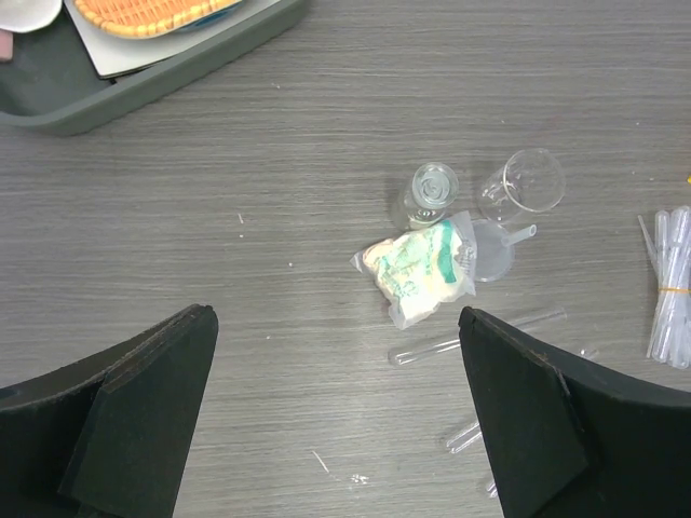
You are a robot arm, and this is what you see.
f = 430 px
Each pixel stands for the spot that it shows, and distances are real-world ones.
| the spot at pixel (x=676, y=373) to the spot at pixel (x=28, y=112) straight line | 0.694 m. |
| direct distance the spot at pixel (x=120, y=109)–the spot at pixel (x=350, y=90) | 0.228 m. |
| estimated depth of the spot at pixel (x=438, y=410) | 0.406 m. |
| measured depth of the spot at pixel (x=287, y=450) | 0.391 m. |
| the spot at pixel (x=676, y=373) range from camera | 0.427 m. |
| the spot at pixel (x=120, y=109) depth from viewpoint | 0.406 m. |
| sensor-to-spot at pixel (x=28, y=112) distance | 0.405 m. |
